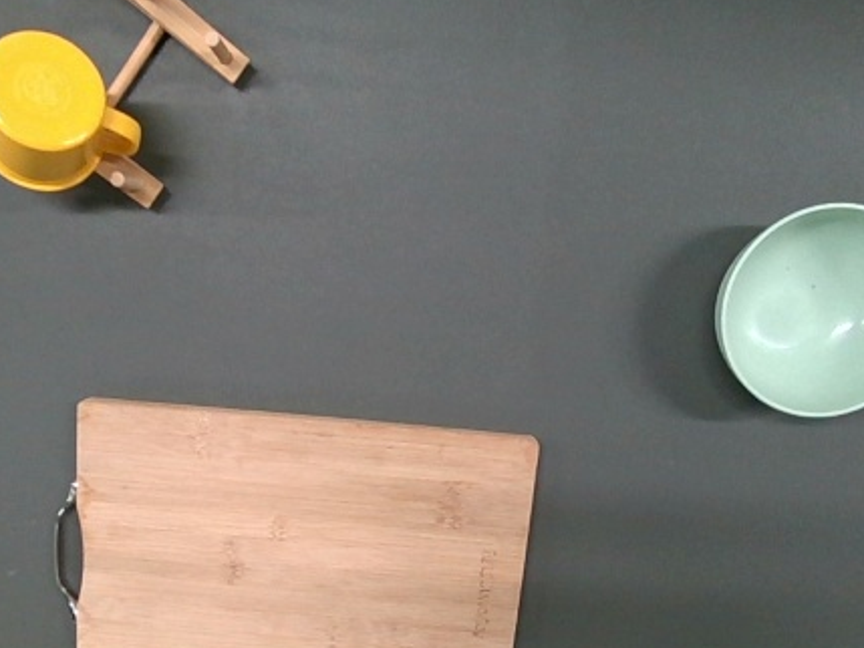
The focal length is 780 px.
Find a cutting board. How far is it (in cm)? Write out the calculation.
Position in the image: (291, 568)
Endpoints: (84, 550), (521, 589)
Apparent size = √((521 - 84)² + (589 - 550)²) = 439 px
True size ≈ 32.5 cm
Depth = focal length · true size / apparent size = 780 · 32.5 / 439 = 57.7 cm
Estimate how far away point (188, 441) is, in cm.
56.1
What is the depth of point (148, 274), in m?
0.550
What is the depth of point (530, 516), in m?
0.575
